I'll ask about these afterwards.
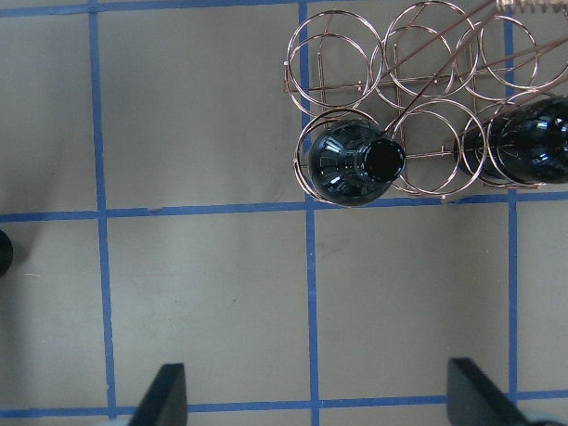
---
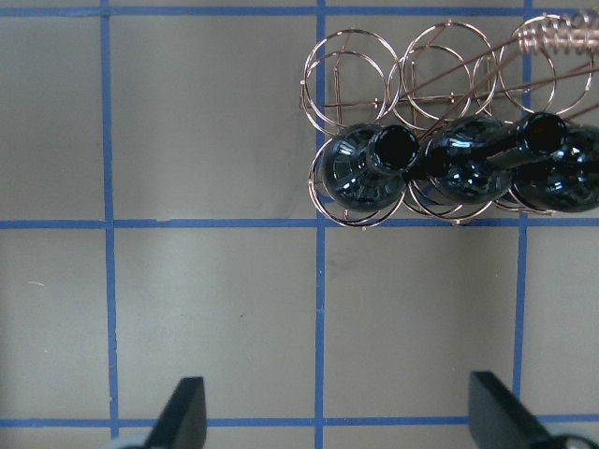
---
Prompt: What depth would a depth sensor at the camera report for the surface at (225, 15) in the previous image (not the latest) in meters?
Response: 0.492m

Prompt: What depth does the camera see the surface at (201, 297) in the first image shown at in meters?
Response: 0.511m

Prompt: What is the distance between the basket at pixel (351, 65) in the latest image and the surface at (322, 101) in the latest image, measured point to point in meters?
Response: 0.053m

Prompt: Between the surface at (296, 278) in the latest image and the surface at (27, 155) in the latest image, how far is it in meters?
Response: 0.338m

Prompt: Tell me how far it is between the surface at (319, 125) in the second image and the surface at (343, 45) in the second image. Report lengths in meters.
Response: 0.094m

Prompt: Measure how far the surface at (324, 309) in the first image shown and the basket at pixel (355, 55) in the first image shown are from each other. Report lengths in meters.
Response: 0.300m

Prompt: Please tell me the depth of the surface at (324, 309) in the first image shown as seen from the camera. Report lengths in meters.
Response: 0.511m

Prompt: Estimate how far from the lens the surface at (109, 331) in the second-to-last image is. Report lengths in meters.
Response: 0.515m

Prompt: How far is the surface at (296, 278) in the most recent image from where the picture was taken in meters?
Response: 0.508m

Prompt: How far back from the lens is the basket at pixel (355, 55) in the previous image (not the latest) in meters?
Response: 0.494m

